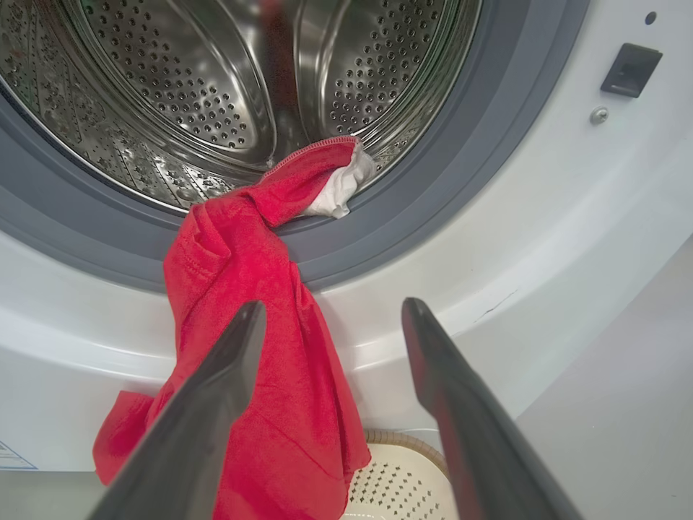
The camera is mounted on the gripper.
Query: Work out how far the spot at pixel (x=539, y=112) is from the camera's viewpoint. Roughly is fine. Don't use digits.
Result: Eighteen centimetres.
Query: In the actual world, the spot at pixel (x=252, y=263) is how far from the spot at pixel (x=333, y=227)? Roughly is fine. Don't use digits.
Result: Six centimetres.
Query: The spot at pixel (x=561, y=40) — depth? Roughly is fine. Don't use digits.
Result: Fifteen centimetres.
Query: Next, the distance between the spot at pixel (x=561, y=40) and the spot at pixel (x=3, y=477). Roughly is fine. Don't use digits.
Result: Sixty-five centimetres.
Query: whats closer to the camera the spot at pixel (x=478, y=149) or the spot at pixel (x=3, y=477)
Result: The spot at pixel (x=478, y=149).
